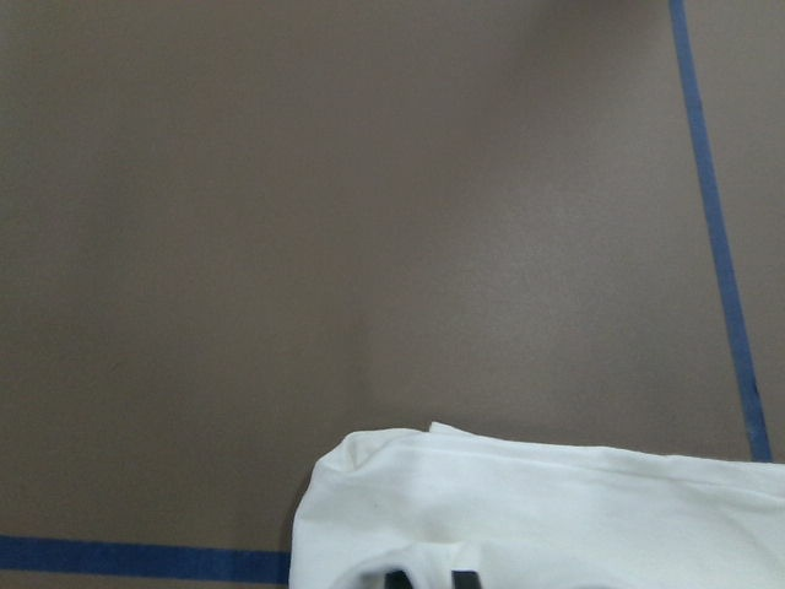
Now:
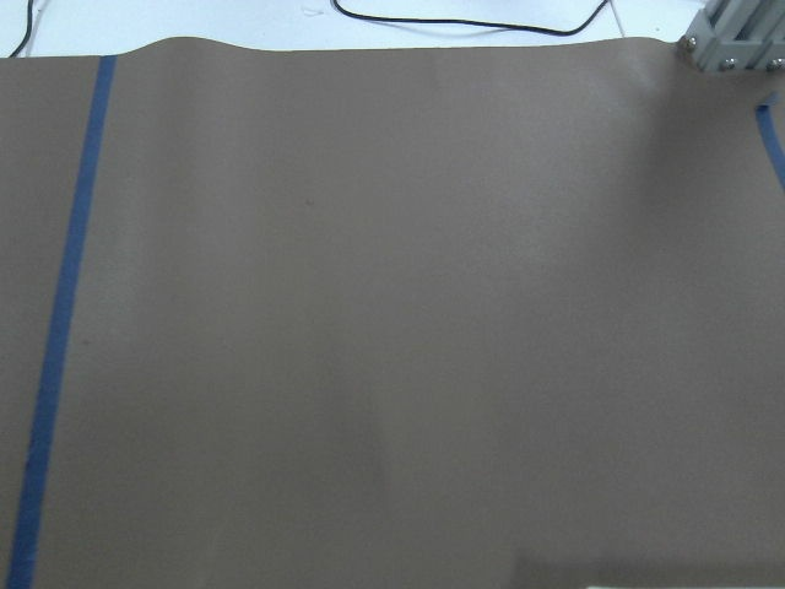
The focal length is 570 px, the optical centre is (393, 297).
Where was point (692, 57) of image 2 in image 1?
out of view
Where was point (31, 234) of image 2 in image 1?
out of view
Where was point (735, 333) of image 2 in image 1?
[587, 154]
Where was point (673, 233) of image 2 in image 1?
[553, 61]
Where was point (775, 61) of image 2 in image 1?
out of view
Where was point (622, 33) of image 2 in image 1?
out of view
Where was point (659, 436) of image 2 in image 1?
[485, 223]
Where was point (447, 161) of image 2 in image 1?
out of view
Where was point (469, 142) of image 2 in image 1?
out of view
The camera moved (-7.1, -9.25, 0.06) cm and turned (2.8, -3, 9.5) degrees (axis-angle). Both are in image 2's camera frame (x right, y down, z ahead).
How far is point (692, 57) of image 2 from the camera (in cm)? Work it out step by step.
Match in image 1: out of view, so can't triangulate
Depth ≈ 36.4 cm
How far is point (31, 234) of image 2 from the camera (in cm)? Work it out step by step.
Match in image 1: out of view, so can't triangulate
Depth ≈ 29.7 cm
